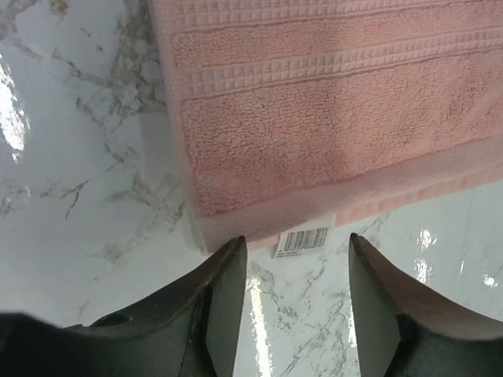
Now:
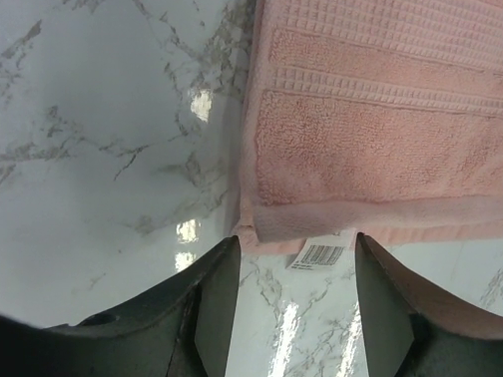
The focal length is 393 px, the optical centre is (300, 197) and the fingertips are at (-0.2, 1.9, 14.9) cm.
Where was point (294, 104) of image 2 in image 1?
[221, 105]
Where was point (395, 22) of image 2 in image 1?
out of view
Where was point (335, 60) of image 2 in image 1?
[254, 47]
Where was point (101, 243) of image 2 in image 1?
[75, 277]
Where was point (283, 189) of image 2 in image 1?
[226, 196]
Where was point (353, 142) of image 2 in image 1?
[304, 124]
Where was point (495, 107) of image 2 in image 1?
[475, 40]
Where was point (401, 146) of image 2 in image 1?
[363, 113]
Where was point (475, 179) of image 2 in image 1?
[466, 124]
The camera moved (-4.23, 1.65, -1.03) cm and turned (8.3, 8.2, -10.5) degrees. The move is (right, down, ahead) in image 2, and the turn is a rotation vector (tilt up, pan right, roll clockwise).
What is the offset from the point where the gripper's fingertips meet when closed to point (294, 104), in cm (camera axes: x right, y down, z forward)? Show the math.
Match in image 1: (221, 105)
Lens distortion: small
With the camera's turn undone = (221, 105) rotated by (-8.3, -8.2, 10.5) degrees = (177, 143)
Shift in x = 177 - 294 = -117 px
Pixels from centre = 177 - 300 = -123 px
Depth = (focal length * move right - pixels from centre * move ahead) / shift = (393 * (-4.23) - (-123) * (-1.03)) / (-117) = (-1662.39 - 126.69) / (-117) = -1789.08 / (-117) = 15.3 cm
Right of the camera = (x - centre x) * depth / focal length = (294 - 300) * 15.3 / 393 = -0.2 cm
Down from the camera = (y - centre y) * depth / focal length = (104 - 197) * 15.3 / 393 = -3.6 cm
From the fingertips = (right, down, depth) - fingertips = (-0.2, -3.6, 15.3) - (-0.2, 1.9, 14.9) = (0.0, -5.5, 0.4) cm
Is that point where the fingertips would close? no
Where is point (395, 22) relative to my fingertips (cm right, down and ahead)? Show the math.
Match in image 1: out of view, so can't triangulate
Depth ≈ 16.3 cm
Right of the camera ≈ 4.0 cm
Down from the camera ≈ -7.4 cm
From the fingertips = (right, down, depth) - fingertips = (4.0, -7.4, 16.3) - (-0.2, 1.9, 14.9) = (4.2, -9.3, 1.4) cm
Is that point where the fingertips would close? no
